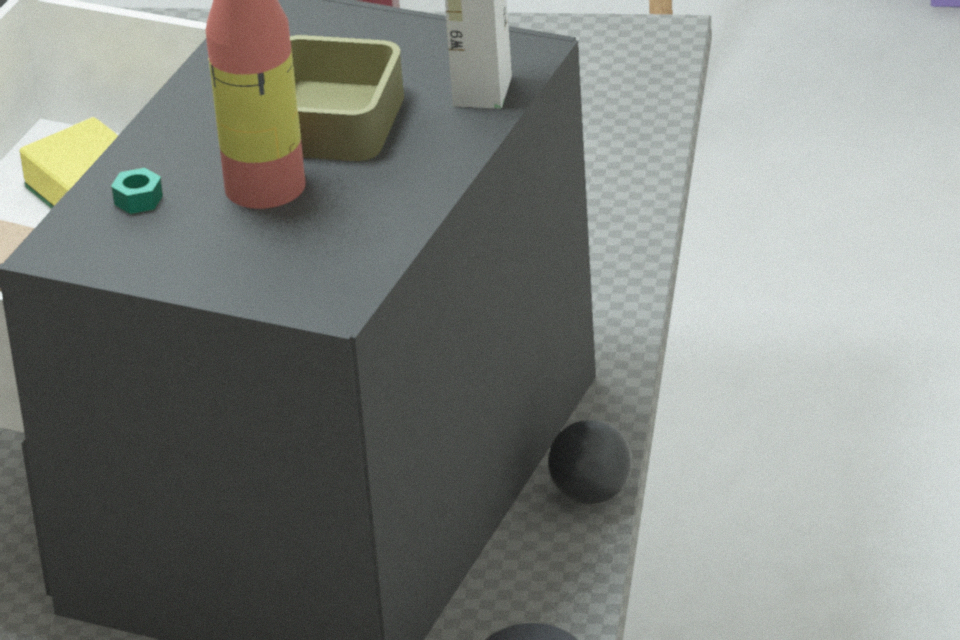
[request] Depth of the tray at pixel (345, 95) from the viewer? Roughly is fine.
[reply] About 2.8 m.
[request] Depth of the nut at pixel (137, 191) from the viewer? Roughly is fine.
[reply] About 2.7 m.
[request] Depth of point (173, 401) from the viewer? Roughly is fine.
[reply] About 2.6 m.
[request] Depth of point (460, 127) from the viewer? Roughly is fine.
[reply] About 2.8 m.
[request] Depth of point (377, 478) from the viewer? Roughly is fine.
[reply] About 2.6 m.
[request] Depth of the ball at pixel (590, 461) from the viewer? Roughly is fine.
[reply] About 2.9 m.
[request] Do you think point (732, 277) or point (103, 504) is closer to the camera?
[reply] point (103, 504)
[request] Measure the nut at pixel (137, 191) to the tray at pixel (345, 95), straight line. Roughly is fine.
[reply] Straight line: 0.2 m.
